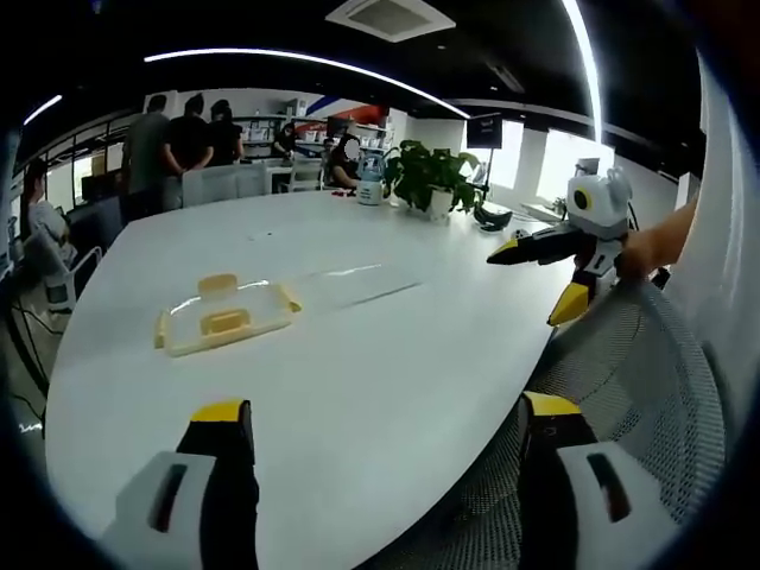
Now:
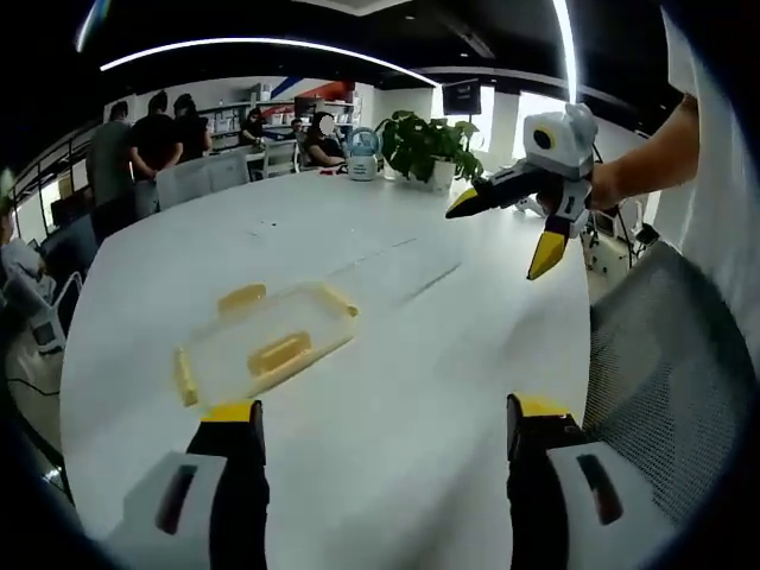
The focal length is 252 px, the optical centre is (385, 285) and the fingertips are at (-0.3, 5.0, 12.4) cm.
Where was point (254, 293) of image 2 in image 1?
[227, 281]
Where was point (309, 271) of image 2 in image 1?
[279, 273]
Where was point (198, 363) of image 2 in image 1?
[173, 321]
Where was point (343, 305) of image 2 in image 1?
[288, 300]
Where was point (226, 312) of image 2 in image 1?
[203, 291]
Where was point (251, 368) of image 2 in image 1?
[202, 328]
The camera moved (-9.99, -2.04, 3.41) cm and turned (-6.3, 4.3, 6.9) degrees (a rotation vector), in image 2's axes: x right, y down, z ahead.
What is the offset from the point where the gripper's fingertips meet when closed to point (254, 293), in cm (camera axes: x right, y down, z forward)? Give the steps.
In image 1: (227, 281)
Lens distortion: too large to triangulate
Depth by eye ~ 25.1 cm
Right of the camera ~ -14.4 cm
Down from the camera ~ 1.0 cm
From the fingertips = (right, down, depth) - fingertips = (-14.4, 1.0, 25.1) - (-0.3, 5.0, 12.4) = (-14.1, -4.0, 12.7) cm
Would closing now pinch that exact spot? no
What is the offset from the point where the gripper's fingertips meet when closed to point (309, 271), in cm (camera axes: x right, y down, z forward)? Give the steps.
In image 1: (279, 273)
Lens distortion: too large to triangulate
Depth by eye ~ 34.4 cm
Right of the camera ~ -10.7 cm
Down from the camera ~ -2.0 cm
From the fingertips = (right, down, depth) - fingertips = (-10.7, -2.0, 34.4) - (-0.3, 5.0, 12.4) = (-10.4, -7.0, 22.0) cm
Would closing now pinch that exact spot? no
